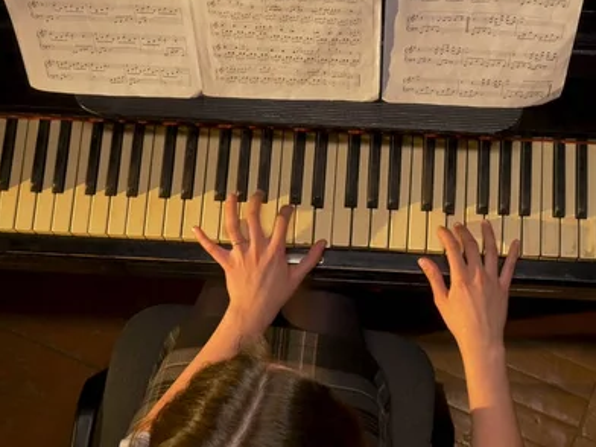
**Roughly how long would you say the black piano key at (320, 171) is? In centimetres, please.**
Probably 9.5 cm.

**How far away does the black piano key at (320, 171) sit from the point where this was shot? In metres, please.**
I'd say 1.816 m.

